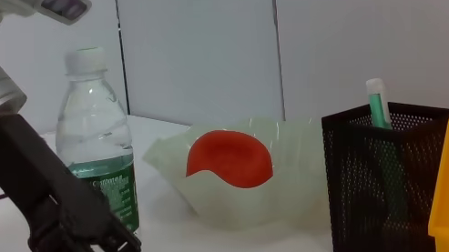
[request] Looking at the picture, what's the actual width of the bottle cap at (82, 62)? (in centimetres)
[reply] I'd put it at 2.0 centimetres.
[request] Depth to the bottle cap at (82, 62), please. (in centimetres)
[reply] 42.9 centimetres.
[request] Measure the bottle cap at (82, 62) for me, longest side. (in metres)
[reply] Looks like 0.031 metres.
